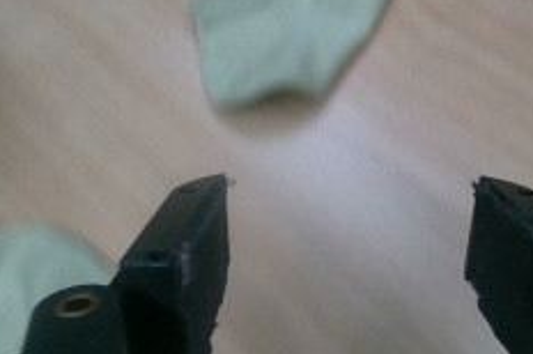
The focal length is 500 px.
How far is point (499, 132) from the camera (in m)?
0.21
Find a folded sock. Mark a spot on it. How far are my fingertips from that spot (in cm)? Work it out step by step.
Where the fingertips would meet: at (339, 221), depth ~ 11.2 cm
Folded sock: at (292, 5), depth ~ 23.4 cm
Ahead = object depth - fingertip depth = 23.4 - 11.2 = 12.2 cm
Right of the fingertips ~ -1.2 cm
Down from the fingertips ~ -9.4 cm
Straight-line distance = sqrt(ahead**2 + right**2 + down**2) = sqrt(12.2**2 + (-1.2)**2 + (-9.4)**2) = 15.4 cm
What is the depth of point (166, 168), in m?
0.20
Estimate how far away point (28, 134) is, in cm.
20.7
